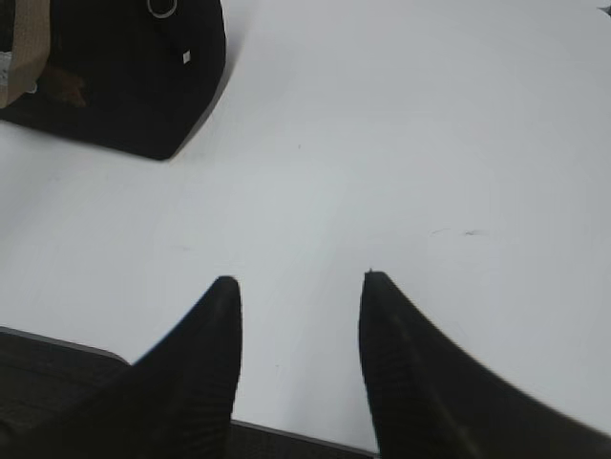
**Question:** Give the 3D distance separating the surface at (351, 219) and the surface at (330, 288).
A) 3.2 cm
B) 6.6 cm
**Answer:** B

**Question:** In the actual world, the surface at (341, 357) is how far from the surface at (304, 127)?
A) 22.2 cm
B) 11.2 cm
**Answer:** A

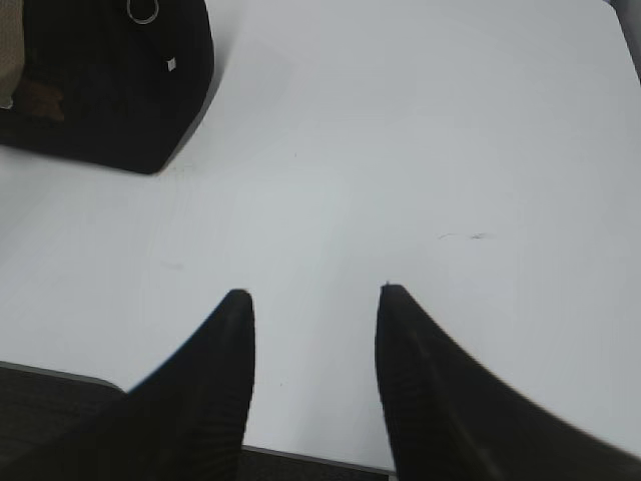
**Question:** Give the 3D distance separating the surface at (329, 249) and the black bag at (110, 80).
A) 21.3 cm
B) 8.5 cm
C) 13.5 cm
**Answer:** A

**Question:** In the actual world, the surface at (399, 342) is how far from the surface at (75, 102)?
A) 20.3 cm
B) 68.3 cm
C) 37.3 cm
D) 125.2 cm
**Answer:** C

